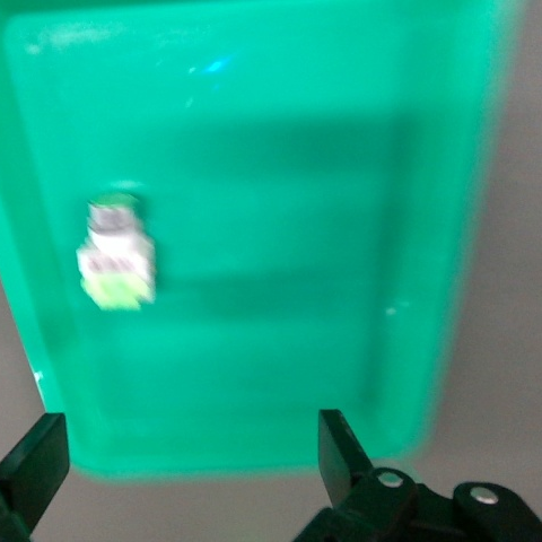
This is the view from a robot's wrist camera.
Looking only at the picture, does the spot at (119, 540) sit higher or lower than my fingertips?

In the picture, the spot at (119, 540) appears lower than the fingertips.

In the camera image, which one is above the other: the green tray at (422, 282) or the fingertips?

The green tray at (422, 282) appears above the fingertips in the camera image.

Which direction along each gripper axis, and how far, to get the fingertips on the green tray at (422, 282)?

Go 130 mm right, 49 mm up and 101 mm forward.

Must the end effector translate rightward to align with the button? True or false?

false

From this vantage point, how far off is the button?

That's 242 mm.

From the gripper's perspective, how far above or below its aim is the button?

Nudge it 68 mm up.

